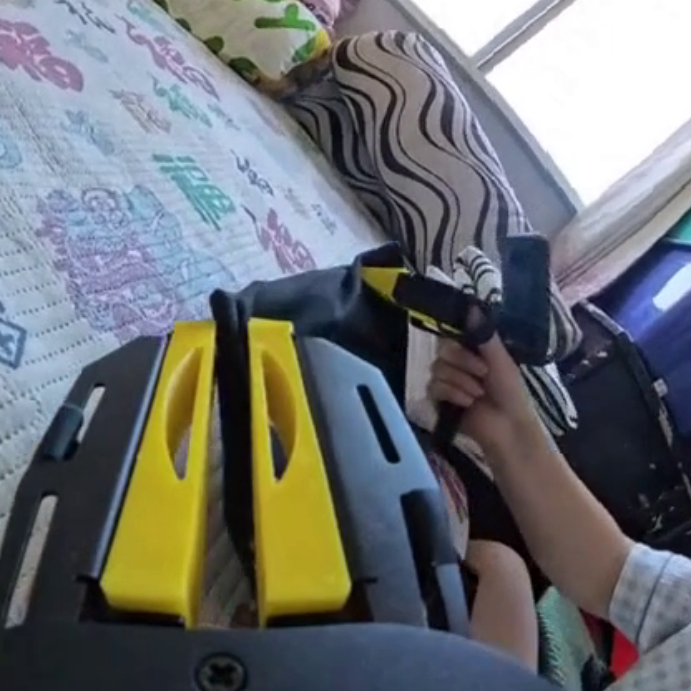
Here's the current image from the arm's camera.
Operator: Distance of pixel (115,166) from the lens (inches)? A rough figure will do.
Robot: 14 inches
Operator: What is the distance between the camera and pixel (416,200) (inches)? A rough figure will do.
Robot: 45 inches
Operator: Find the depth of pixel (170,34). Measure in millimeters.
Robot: 813 millimeters
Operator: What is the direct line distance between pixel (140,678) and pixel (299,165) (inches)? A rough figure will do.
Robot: 38 inches
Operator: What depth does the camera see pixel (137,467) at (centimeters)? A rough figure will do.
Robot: 8 centimeters
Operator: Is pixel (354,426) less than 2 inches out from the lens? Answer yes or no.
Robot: No
